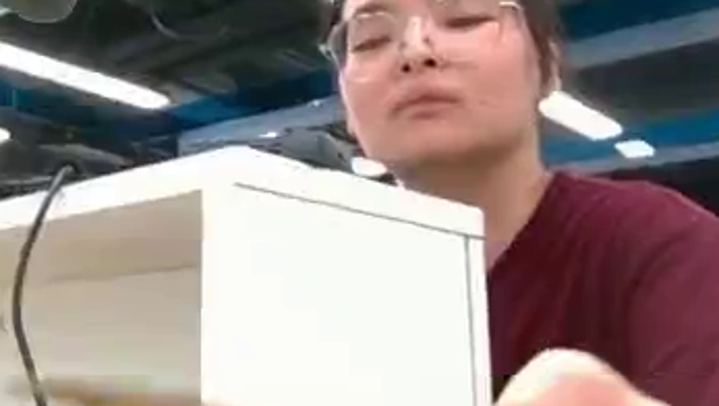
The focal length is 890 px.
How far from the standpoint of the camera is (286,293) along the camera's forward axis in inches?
16.46

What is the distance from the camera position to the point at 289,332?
1.370 ft

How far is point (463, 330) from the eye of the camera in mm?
519

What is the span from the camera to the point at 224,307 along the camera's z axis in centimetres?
39.2

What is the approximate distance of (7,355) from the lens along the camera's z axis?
2.608 ft

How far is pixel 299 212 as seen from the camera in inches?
16.68

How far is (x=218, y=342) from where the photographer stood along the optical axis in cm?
39.1

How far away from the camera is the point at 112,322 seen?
717mm

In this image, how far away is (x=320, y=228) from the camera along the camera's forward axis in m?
0.433
